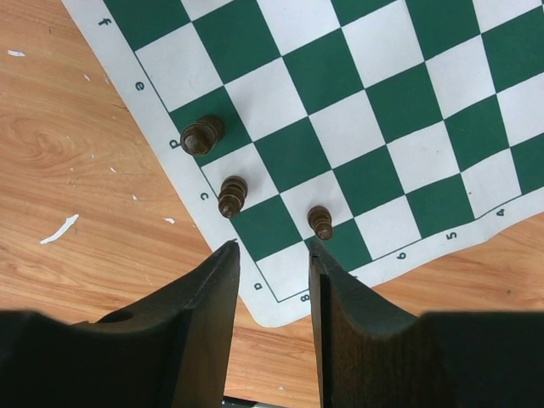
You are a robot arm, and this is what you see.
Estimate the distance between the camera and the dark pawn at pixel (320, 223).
~22.2 cm
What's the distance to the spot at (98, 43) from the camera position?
~20.6 cm
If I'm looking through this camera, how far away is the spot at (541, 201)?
~24.3 cm
